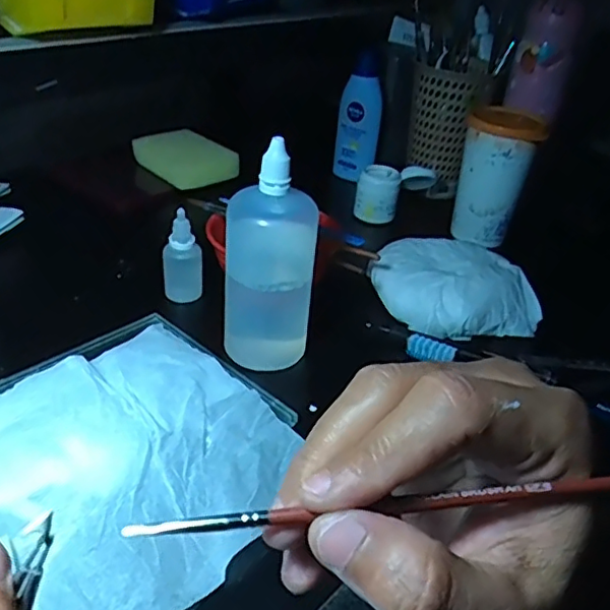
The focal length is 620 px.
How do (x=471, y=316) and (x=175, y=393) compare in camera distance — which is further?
(x=471, y=316)

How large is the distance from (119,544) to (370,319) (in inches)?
10.28

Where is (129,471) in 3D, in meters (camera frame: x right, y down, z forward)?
(-0.093, 0.088, 0.328)

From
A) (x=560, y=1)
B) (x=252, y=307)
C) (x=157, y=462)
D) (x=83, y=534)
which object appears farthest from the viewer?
(x=560, y=1)

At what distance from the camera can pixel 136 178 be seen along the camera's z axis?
0.69 meters

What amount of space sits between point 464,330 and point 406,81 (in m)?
0.35

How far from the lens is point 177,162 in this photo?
2.246 ft

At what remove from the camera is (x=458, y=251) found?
0.53 metres

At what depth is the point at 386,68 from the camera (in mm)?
727

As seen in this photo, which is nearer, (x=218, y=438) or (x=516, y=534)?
(x=516, y=534)

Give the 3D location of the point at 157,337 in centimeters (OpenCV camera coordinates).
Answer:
(-10.3, 2.2, 43.0)

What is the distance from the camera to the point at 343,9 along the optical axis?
740 mm

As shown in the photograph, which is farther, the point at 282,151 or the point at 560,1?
the point at 560,1

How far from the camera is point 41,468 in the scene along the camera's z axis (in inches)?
12.71

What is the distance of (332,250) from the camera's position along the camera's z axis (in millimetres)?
486

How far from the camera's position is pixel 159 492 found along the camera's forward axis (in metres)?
0.33

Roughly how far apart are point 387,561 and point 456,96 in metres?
0.59

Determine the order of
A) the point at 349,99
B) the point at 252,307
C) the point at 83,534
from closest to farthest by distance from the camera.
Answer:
the point at 83,534, the point at 252,307, the point at 349,99

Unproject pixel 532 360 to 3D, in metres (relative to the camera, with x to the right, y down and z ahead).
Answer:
(0.173, 0.042, 0.470)

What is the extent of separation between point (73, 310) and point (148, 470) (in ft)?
0.68

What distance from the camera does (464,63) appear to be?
710mm

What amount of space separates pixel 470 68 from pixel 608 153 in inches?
7.64

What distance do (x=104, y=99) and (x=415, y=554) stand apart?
699mm
